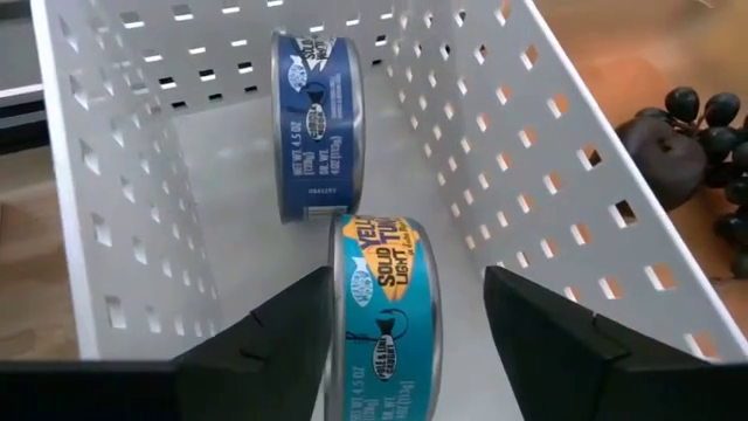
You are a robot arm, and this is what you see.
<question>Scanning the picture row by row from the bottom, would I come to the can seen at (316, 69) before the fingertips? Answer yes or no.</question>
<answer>No.</answer>
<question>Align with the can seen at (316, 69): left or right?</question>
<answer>Looks like left.</answer>
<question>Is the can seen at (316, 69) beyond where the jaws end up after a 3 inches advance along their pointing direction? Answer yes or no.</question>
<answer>no</answer>
